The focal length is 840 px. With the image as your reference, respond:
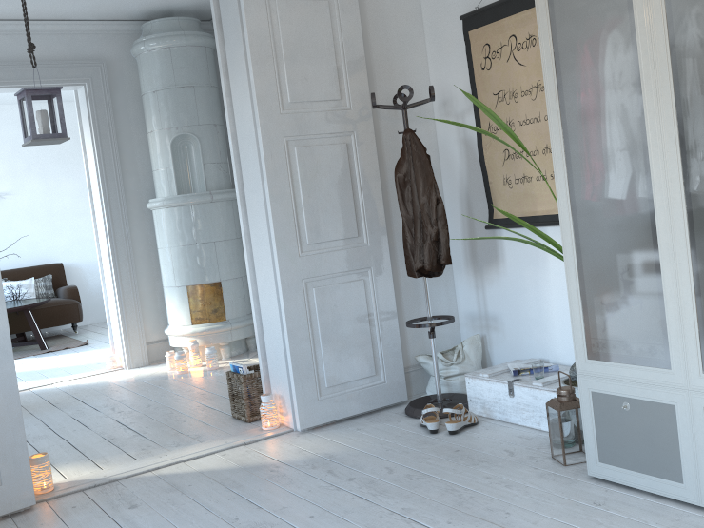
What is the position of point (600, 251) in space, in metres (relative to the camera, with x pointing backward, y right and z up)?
(-5.41, 1.60, 0.08)

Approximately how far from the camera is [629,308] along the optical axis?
5.15 metres

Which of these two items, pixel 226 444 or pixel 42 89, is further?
pixel 42 89

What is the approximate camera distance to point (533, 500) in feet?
9.78

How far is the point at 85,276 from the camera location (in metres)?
10.7

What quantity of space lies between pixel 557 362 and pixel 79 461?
8.06 feet

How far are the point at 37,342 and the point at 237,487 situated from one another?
5.88 meters

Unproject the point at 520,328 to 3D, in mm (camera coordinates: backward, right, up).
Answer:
(-4434, 888, -340)

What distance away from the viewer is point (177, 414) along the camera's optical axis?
5.05 m

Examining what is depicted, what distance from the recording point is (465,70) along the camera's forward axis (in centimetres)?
450

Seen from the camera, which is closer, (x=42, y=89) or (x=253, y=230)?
(x=253, y=230)

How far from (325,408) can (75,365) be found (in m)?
3.88

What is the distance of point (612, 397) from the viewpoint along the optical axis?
9.76 feet

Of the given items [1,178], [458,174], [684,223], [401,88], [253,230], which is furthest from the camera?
[1,178]

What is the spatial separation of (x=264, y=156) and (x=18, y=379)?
4.08 m

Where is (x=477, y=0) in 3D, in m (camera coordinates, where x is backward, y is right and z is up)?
(-4.34, 0.65, 1.36)

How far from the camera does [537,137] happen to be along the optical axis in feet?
13.4

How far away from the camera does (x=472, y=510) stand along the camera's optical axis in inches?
117

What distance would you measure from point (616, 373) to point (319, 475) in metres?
1.34

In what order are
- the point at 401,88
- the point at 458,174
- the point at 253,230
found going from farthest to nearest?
the point at 458,174 → the point at 253,230 → the point at 401,88

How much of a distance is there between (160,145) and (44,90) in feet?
5.59

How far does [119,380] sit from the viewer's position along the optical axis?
645 cm

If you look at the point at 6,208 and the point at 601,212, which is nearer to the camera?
the point at 601,212
